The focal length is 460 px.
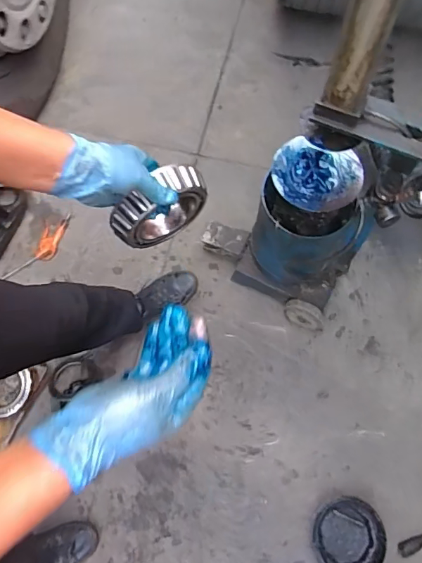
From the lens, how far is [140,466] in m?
1.15

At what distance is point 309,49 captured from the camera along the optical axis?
1602mm

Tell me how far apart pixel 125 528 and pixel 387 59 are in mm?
1478

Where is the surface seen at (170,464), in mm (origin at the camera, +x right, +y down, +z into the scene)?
(-99, 447, 1146)

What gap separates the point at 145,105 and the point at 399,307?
41.52 inches

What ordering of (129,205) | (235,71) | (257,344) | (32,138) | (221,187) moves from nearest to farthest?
(32,138), (129,205), (257,344), (221,187), (235,71)

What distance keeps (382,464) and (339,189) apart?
68.7 centimetres

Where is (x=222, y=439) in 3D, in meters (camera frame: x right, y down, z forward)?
(0.030, 0.393, 1.165)

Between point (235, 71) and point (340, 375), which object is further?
point (235, 71)

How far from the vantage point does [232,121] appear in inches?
59.88

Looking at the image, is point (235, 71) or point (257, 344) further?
point (235, 71)

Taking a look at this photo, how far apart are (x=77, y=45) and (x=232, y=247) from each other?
1.03 metres

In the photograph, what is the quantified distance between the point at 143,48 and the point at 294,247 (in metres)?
1.11

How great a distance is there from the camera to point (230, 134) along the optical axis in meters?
1.51

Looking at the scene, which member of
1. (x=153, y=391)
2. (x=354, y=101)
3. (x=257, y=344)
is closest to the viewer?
(x=153, y=391)

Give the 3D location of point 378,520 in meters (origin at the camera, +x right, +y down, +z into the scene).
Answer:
(0.384, 0.544, 1.072)

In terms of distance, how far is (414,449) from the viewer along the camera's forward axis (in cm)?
115.0

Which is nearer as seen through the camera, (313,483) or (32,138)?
(32,138)

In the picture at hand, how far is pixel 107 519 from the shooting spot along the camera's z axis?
3.590ft

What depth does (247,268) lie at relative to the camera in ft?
4.09

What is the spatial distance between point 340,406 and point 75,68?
4.645ft

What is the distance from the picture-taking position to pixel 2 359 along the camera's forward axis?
26.57 inches

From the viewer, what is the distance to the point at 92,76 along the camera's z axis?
159.1 cm
